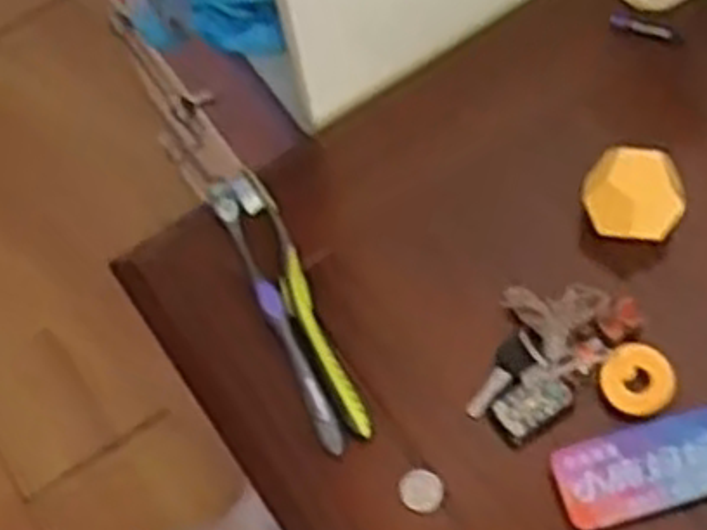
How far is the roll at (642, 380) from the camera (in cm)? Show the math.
Edges: (596, 380), (678, 380)
Actual span across the line of sight ≈ 4.4 cm
Span in pixels = 678 − 596 = 82 px
Focal length ≈ 1190 px
Distance = focal length × actual span / span in pixels = 1190 × 4.4 / 82 = 63.9 cm
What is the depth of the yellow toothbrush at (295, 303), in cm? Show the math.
Edges: (244, 171), (364, 440)
Actual span across the line of sight ≈ 16.7 cm
Span in pixels = √((364 − 244)² + (440 − 171)²) = 295 px
Distance = focal length × actual span / span in pixels = 1190 × 16.7 / 295 = 67.4 cm
